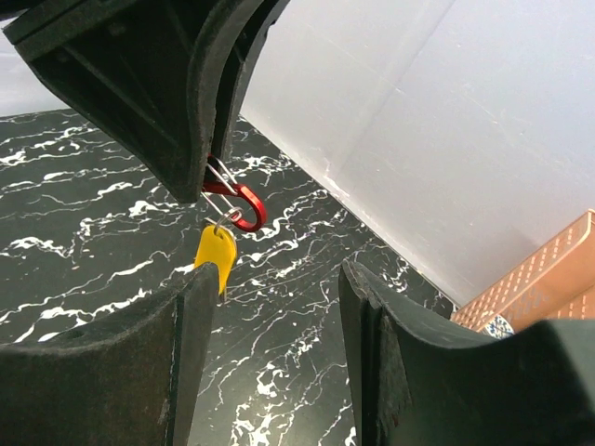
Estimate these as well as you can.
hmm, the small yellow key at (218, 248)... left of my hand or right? Left
